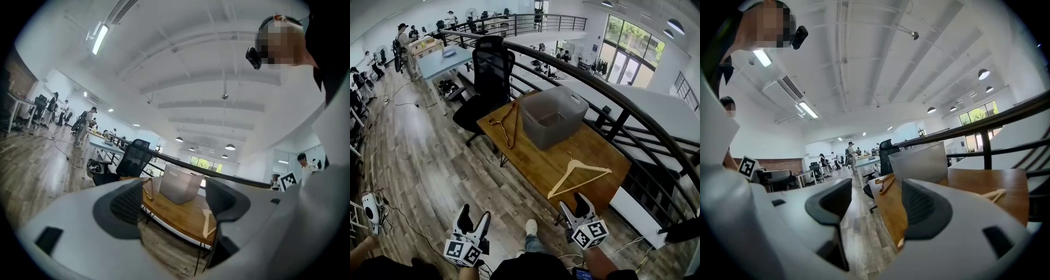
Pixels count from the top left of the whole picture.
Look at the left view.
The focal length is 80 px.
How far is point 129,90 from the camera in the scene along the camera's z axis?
341.1 cm

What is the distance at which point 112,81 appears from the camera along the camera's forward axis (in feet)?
8.609

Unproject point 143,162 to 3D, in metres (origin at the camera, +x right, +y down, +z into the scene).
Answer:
(-0.505, 0.392, 1.246)

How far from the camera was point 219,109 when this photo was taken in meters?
3.390

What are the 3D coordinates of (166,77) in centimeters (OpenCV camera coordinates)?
(-31.3, -230.0, 265.6)

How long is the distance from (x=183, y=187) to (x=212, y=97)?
11.614 feet

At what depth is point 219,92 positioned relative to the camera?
258.1cm

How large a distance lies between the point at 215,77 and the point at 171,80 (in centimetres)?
158.3

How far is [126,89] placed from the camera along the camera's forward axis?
10.867 ft

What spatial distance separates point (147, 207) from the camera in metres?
0.377

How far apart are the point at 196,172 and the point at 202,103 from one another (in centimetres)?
351.3

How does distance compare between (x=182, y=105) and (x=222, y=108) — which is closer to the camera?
(x=222, y=108)

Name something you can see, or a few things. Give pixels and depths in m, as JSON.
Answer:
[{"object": "container", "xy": [180, 186], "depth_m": 0.508}]

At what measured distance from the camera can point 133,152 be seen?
1285 millimetres

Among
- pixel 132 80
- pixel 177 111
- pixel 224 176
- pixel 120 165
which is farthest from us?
pixel 177 111

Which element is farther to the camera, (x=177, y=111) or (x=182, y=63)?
(x=177, y=111)

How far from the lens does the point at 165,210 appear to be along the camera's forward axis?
0.375m

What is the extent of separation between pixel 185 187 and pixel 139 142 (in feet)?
3.672
